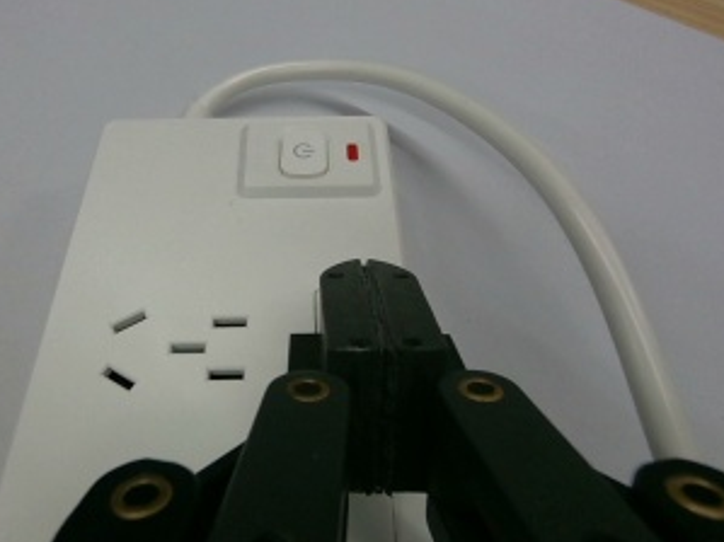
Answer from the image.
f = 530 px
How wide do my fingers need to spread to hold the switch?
1.3 cm

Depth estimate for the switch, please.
14.6 cm

